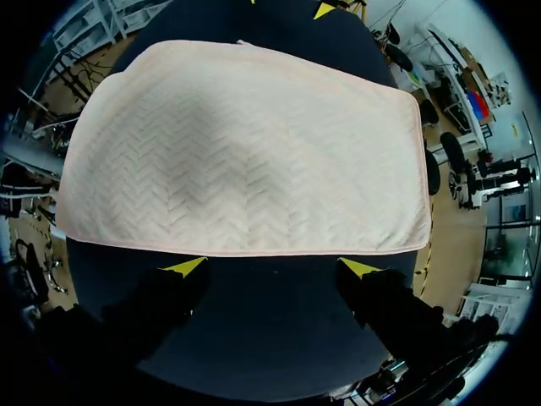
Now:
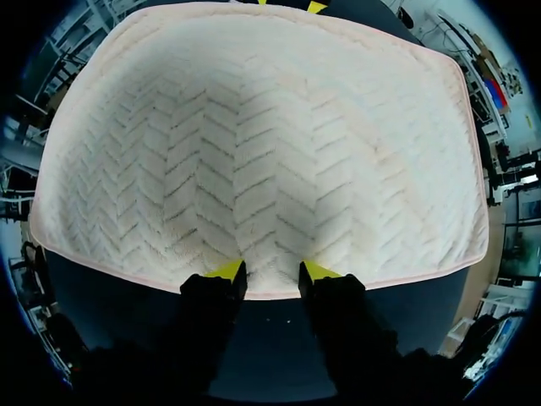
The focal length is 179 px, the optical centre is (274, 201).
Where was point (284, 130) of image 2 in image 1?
[272, 162]
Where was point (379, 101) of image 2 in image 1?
[336, 138]
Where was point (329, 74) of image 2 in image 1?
[303, 121]
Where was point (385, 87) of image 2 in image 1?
[343, 126]
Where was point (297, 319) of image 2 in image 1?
[279, 270]
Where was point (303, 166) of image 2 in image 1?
[282, 183]
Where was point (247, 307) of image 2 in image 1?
[250, 262]
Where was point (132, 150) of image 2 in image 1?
[173, 166]
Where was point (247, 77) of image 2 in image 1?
[250, 123]
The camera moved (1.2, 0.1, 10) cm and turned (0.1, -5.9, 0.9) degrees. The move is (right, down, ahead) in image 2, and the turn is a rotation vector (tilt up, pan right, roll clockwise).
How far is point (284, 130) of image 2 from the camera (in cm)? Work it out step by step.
Same point in image 1: (272, 162)
Lens distortion: small
Corrected for the turn = (272, 162) rotated by (-0.1, 5.9, -0.9) degrees = (290, 162)
Parallax in y = 162 − 130 = 32 px
Pixels from centre = 162 − 201 = -39 px
Depth = (focal length × move down − pixels from centre × move ahead) ÷ parallax = (179 × 0.1 − (-39) × 10) ÷ 32 = (17.9 − (-390)) ÷ 32 = 407.9 ÷ 32 = 12.7 cm
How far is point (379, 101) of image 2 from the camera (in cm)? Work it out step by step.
Same point in image 1: (336, 138)
Lens distortion: too large to triangulate
Depth by eye ≈ 12.7 cm
